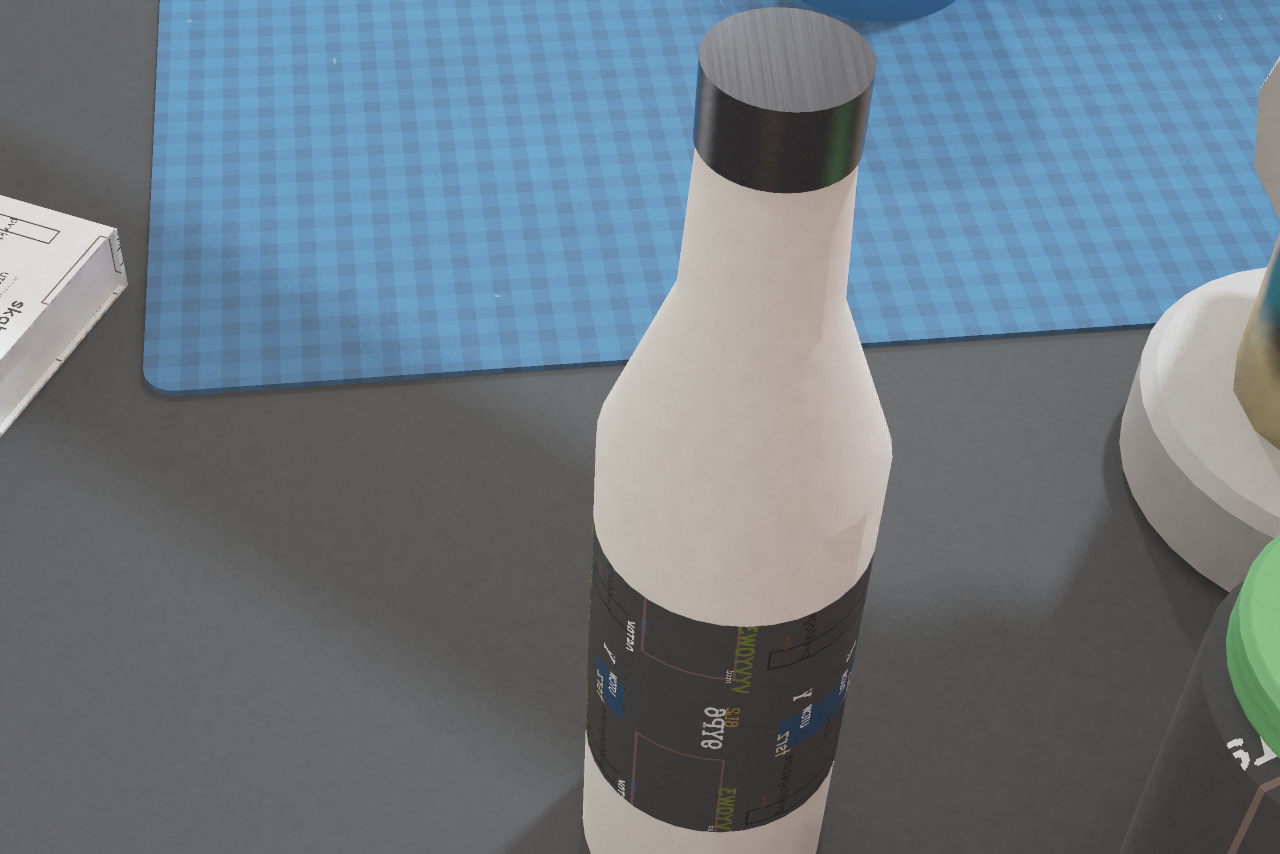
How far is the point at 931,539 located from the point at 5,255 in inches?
11.41

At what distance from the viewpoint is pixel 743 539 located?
37.9 cm

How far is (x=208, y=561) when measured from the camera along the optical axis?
0.55 metres

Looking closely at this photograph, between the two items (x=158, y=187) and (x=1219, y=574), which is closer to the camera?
(x=1219, y=574)

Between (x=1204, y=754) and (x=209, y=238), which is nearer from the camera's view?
(x=1204, y=754)

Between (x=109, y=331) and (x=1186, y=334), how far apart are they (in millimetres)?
326

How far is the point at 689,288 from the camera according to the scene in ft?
1.19

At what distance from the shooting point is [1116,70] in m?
0.73

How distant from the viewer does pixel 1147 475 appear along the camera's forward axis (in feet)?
1.86

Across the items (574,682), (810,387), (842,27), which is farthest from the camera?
(574,682)

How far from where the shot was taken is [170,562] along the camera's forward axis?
550 millimetres

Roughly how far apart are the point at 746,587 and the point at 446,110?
350mm

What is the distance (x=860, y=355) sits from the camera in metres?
0.38

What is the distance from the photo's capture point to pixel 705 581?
0.39 meters

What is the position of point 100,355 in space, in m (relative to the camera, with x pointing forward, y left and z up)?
(0.606, 0.165, 0.022)

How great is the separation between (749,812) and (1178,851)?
0.312 ft

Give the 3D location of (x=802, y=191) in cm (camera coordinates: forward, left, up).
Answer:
(33.6, -2.8, 4.0)

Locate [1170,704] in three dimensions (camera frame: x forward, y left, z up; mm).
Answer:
(530, -142, -74)

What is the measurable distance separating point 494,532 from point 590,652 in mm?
125

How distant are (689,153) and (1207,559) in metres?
0.23

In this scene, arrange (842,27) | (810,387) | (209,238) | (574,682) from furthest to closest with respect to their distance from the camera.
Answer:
(209,238)
(574,682)
(810,387)
(842,27)

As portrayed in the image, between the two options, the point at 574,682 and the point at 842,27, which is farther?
the point at 574,682

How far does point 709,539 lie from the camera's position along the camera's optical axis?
1.246ft
